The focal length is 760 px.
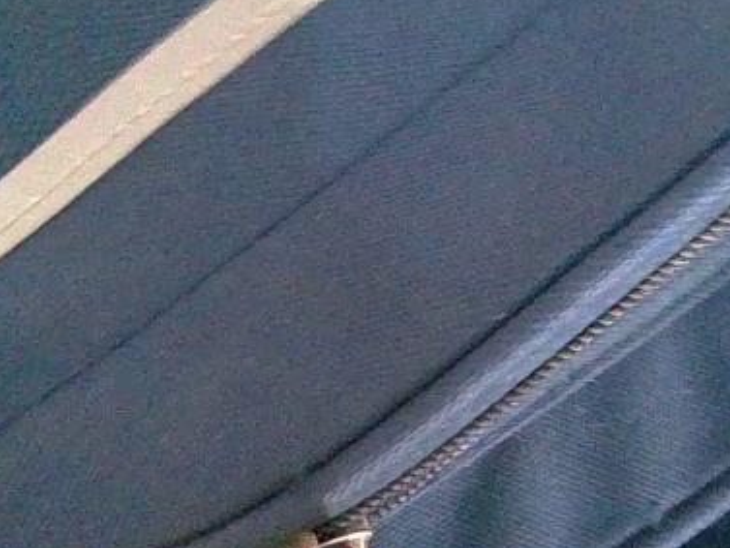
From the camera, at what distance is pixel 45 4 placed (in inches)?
5.39

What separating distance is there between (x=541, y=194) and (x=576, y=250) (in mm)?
11

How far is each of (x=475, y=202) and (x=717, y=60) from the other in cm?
4.3

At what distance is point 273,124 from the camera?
4.99 inches

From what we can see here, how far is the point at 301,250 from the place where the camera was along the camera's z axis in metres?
0.117

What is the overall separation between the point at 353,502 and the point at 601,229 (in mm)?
52

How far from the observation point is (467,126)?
0.123 metres

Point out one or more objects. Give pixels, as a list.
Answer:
- zipper (616, 318)

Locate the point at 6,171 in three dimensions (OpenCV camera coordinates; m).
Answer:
(-0.060, -0.017, 0.128)

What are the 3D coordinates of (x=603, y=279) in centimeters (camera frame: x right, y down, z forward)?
(3.3, 0.1, 10.6)

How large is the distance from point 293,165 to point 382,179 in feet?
0.048

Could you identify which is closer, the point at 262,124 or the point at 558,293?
the point at 558,293

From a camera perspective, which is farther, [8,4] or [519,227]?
[8,4]

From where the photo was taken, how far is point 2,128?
0.131 m

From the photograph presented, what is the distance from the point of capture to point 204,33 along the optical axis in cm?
13.4

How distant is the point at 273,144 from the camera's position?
12.5cm

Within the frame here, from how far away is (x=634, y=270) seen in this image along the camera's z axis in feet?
0.353

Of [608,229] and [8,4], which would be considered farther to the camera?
[8,4]
